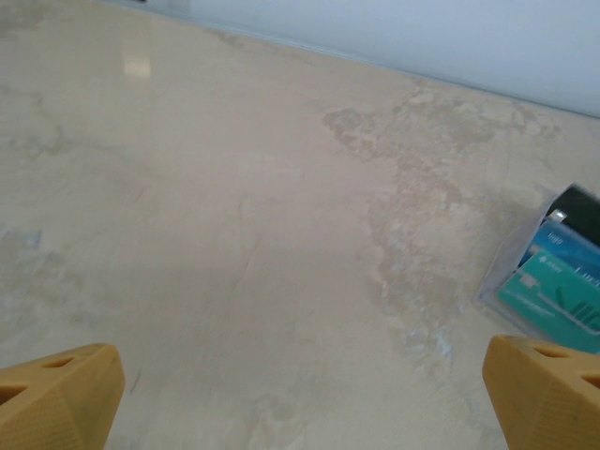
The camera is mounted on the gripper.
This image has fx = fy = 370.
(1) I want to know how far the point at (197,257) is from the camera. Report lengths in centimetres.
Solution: The camera is 28.4 centimetres from the point at (197,257).
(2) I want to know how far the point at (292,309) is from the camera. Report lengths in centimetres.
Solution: The camera is 27.7 centimetres from the point at (292,309).
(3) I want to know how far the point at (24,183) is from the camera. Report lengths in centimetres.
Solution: The camera is 28.6 centimetres from the point at (24,183).
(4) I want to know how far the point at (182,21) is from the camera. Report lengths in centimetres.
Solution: The camera is 47.8 centimetres from the point at (182,21).
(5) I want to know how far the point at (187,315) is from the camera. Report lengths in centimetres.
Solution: The camera is 25.6 centimetres from the point at (187,315).
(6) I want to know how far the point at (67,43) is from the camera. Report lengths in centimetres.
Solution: The camera is 39.8 centimetres from the point at (67,43).
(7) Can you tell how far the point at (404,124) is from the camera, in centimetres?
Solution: About 45.9 centimetres from the camera.
